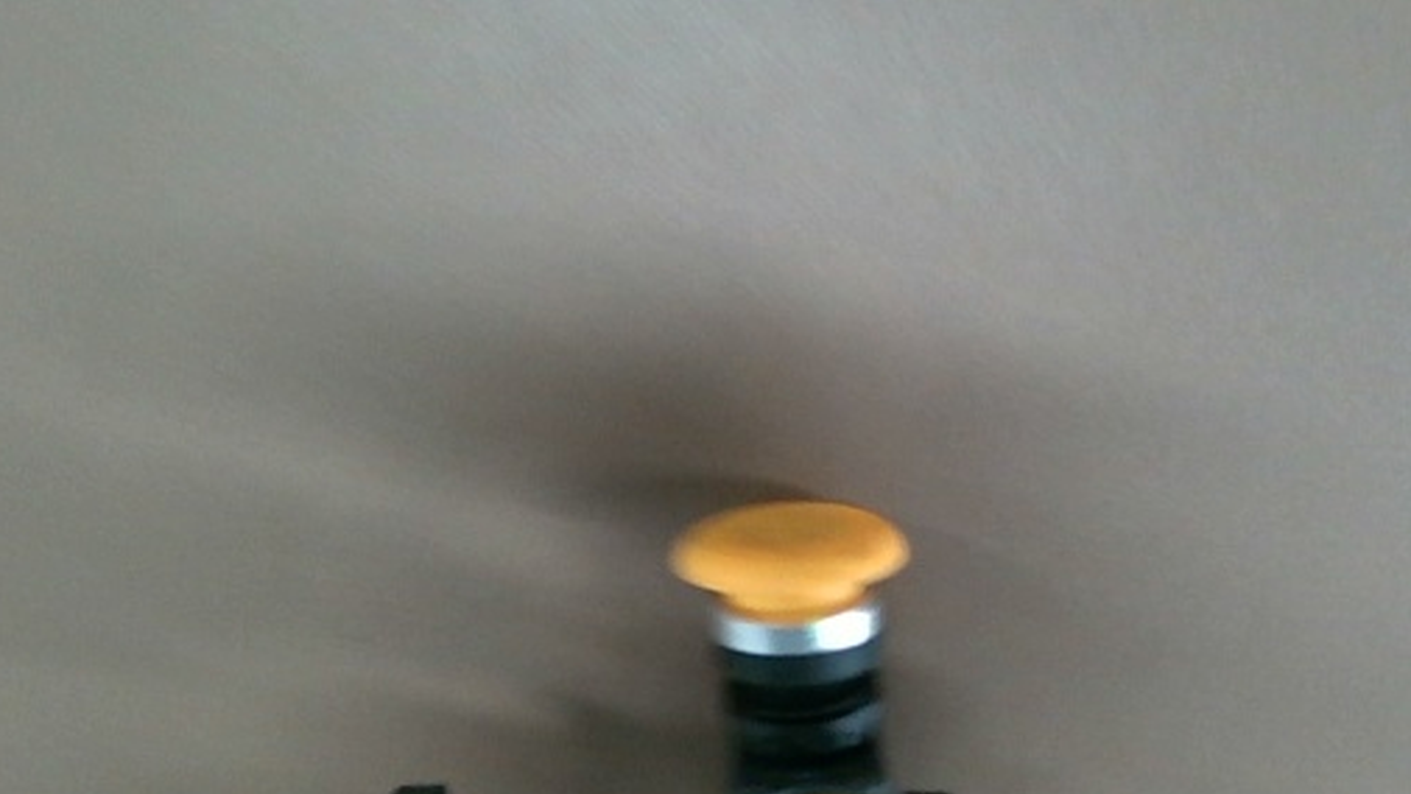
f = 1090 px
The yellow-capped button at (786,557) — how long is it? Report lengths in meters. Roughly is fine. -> 0.04 meters.
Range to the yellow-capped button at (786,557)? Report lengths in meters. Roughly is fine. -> 0.18 meters.
